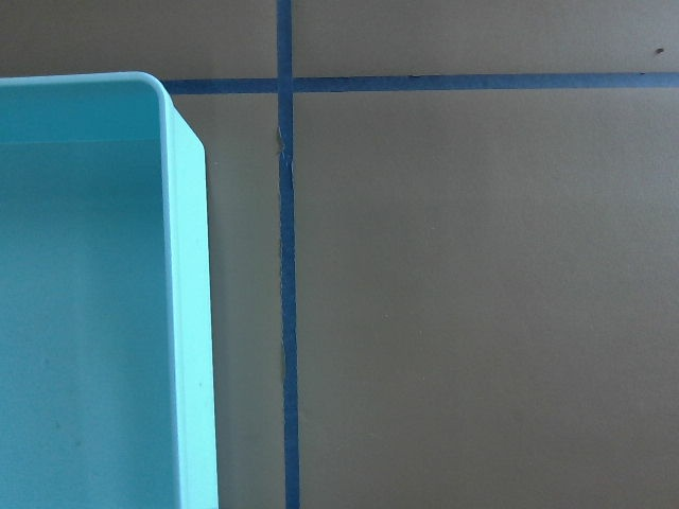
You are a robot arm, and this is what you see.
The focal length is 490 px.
1. Q: distance between point [45, 188] and point [554, 298]?
A) 36 centimetres
B) 21 centimetres
A
2. Kindly provide the distance between point [198, 200] and point [416, 457].
A) 12 centimetres
B) 23 centimetres
B
3. What depth would a depth sensor at the camera report for point [392, 356]?
A) 65 centimetres
B) 124 centimetres
C) 234 centimetres
D) 35 centimetres
D
4. Give an estimate of the distance between point [373, 221] and point [410, 70].
A) 5 centimetres
B) 2 centimetres
C) 11 centimetres
C
5. Report the depth value at point [198, 200].
A) 65 centimetres
B) 31 centimetres
B
